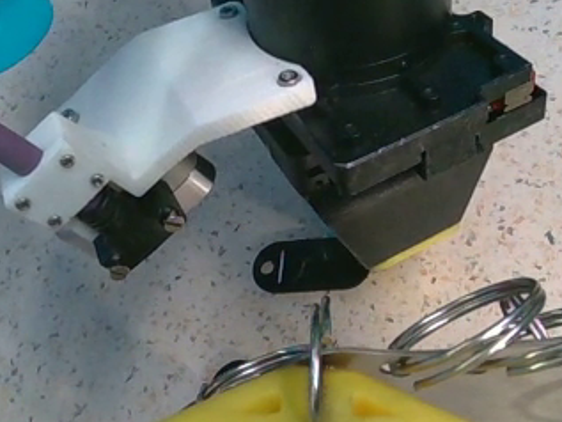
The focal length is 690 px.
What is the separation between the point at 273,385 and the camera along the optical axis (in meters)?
0.087

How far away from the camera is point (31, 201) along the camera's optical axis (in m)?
0.157

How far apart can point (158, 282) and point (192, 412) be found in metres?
0.217

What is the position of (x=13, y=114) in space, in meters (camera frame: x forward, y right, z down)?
(0.381, -0.147, -0.053)

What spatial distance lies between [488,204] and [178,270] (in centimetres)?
12.9

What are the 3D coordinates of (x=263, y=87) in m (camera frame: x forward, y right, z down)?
(0.170, -0.004, -0.031)

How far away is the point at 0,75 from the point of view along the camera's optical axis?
40.3 centimetres

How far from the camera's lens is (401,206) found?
0.660ft

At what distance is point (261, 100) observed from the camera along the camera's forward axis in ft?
0.548

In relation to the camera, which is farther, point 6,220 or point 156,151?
point 6,220

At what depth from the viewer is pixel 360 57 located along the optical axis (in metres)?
0.167

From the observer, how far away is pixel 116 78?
185mm

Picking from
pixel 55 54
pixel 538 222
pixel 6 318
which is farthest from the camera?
pixel 55 54

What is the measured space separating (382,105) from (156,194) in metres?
0.061

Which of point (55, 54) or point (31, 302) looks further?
point (55, 54)

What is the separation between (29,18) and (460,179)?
12.56 inches

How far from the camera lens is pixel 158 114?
172 mm

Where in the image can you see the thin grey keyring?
(318, 359)
